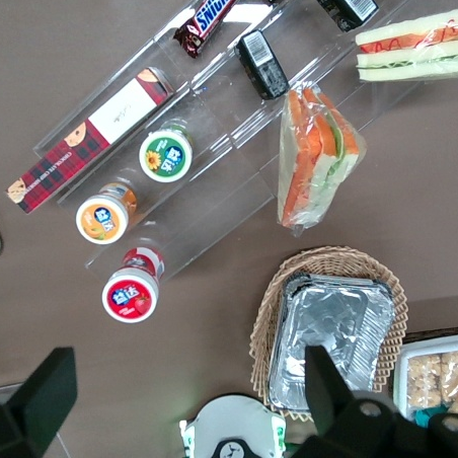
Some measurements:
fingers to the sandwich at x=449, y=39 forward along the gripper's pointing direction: 212 mm
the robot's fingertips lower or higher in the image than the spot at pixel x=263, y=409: Higher
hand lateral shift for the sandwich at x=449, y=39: 212 mm right
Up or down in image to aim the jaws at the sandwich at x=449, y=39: Up
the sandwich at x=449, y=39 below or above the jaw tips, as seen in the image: Above
